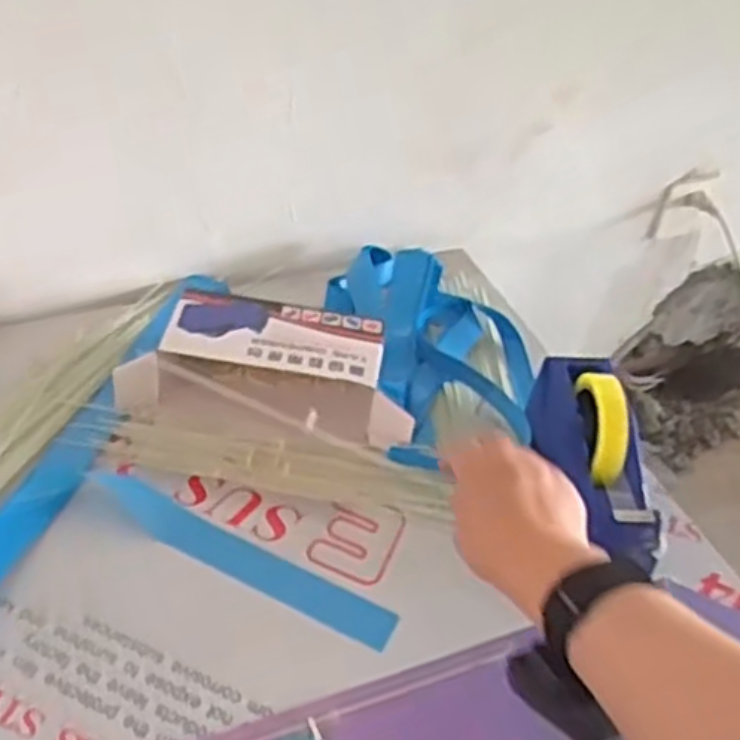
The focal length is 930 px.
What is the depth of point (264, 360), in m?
0.879
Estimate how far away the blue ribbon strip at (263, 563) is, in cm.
78.9
